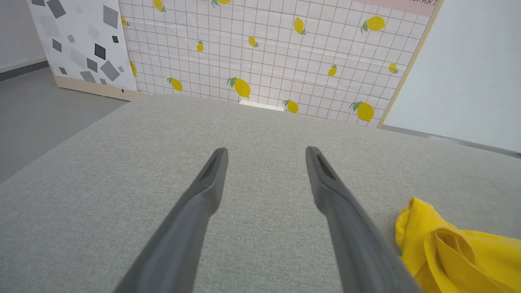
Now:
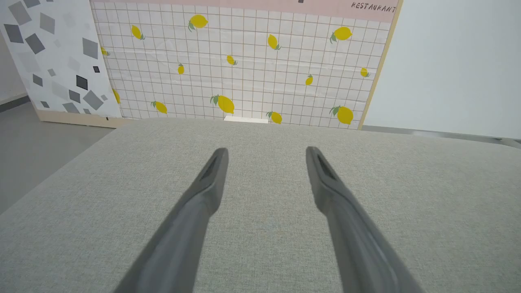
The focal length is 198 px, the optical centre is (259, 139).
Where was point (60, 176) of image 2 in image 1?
[70, 146]
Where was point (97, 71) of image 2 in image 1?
[116, 41]
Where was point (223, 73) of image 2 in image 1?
[243, 55]
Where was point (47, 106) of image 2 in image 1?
[65, 72]
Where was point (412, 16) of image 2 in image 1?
[452, 12]
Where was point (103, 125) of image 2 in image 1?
[118, 97]
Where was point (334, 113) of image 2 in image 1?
[354, 108]
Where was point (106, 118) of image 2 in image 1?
[122, 90]
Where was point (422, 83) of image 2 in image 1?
[452, 86]
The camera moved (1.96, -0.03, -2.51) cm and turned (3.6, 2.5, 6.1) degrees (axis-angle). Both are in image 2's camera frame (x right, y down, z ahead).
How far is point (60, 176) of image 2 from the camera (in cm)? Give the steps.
Match in image 1: (70, 146)
Lens distortion: too large to triangulate
Depth by eye ≈ 29.9 cm
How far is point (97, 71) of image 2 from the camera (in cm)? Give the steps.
Match in image 1: (116, 41)
Lens distortion: small
Corrected for the turn = (116, 41) rotated by (-3.6, -2.5, -6.1) degrees = (97, 69)
Shift in y = 69 − 71 = -2 px, too small to triangulate
Depth by eye ≈ 92.4 cm
